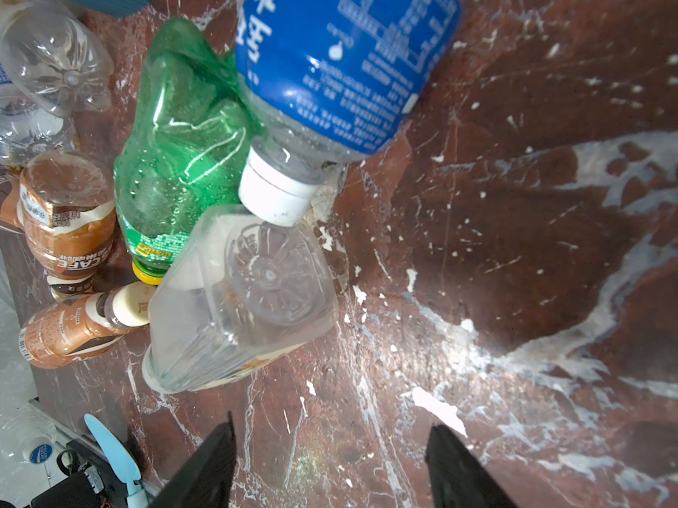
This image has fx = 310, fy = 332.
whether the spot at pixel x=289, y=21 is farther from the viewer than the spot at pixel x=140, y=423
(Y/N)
N.
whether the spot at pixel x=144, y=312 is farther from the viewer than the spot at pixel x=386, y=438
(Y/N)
Y.
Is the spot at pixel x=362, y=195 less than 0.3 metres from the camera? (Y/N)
Y.
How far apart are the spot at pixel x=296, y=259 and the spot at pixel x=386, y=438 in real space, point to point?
0.102 metres.
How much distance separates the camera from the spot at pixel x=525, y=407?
0.125 metres.
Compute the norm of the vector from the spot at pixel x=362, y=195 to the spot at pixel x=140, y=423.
0.340 metres.
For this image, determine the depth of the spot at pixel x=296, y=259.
0.134 metres.
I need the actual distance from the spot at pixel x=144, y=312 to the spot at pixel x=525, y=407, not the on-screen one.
0.251 metres.
